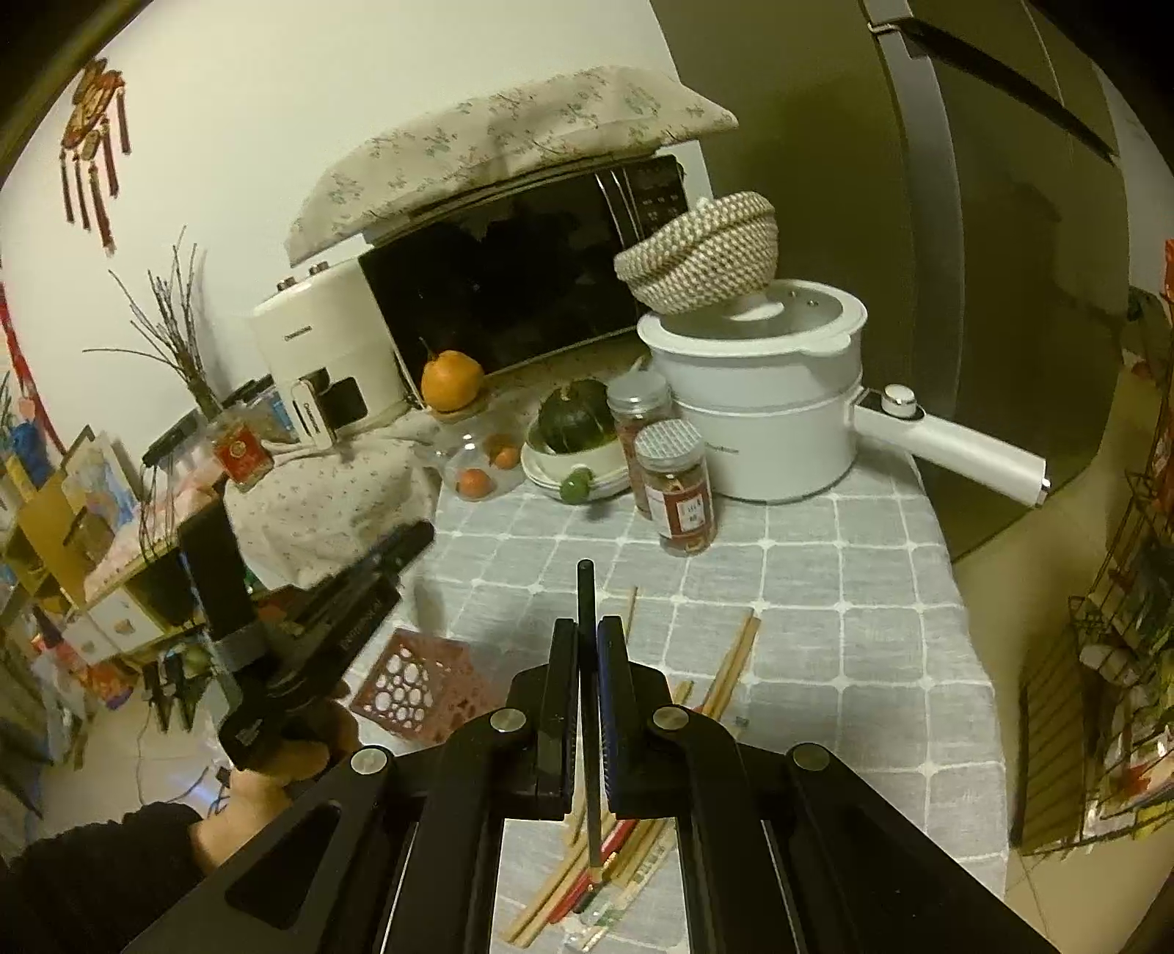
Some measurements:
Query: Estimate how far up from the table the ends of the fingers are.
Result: 206 millimetres.
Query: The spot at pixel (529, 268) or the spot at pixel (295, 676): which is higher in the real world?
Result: The spot at pixel (529, 268).
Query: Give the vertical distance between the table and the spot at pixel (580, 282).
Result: 205 millimetres.
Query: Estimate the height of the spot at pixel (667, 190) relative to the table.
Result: 302 millimetres.
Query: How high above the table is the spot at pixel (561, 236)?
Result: 274 millimetres.
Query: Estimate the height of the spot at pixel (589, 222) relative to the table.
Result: 282 millimetres.
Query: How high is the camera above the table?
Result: 314 millimetres.
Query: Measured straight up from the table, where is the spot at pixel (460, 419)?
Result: 113 millimetres.
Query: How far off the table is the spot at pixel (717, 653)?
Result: 0 millimetres.
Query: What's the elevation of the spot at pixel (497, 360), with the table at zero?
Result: 138 millimetres.
